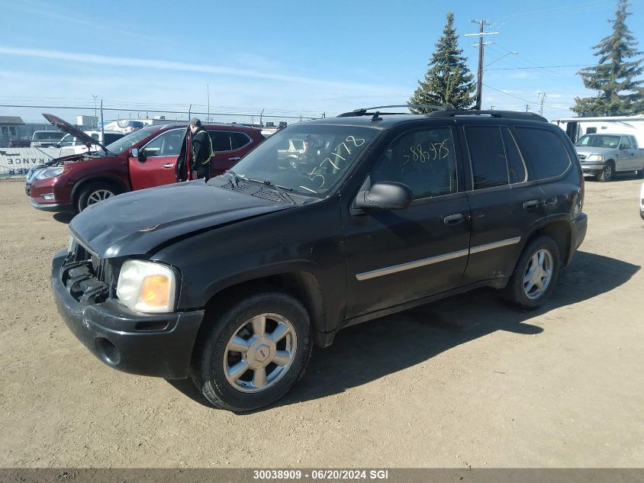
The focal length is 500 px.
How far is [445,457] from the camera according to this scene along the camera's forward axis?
2.77 m

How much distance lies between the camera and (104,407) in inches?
123

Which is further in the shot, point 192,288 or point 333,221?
point 333,221

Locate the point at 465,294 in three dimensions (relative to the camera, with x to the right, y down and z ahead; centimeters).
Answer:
(155, 58, 543)

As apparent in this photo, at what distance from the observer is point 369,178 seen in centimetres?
351

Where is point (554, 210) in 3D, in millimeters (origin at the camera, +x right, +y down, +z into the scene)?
(2226, -300, 4795)

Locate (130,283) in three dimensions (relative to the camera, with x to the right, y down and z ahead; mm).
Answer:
(-1062, 233, 2778)

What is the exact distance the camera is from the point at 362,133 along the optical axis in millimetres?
3813

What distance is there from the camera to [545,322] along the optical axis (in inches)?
185

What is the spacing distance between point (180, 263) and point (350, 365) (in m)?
1.65

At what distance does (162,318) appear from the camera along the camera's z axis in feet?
8.88

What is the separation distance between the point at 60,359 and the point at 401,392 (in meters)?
2.48

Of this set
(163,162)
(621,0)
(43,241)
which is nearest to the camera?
(43,241)

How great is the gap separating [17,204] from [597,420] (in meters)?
11.0

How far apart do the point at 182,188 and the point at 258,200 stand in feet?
2.99

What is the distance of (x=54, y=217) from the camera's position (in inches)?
353

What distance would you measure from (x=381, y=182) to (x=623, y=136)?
19922mm

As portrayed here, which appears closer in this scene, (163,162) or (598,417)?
(598,417)

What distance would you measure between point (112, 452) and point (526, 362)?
2.96 metres

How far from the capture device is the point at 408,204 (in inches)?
129

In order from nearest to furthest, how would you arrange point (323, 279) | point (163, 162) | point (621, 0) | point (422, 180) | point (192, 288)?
point (192, 288)
point (323, 279)
point (422, 180)
point (163, 162)
point (621, 0)

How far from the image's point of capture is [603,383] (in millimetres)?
3599

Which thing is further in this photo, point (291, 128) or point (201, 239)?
point (291, 128)
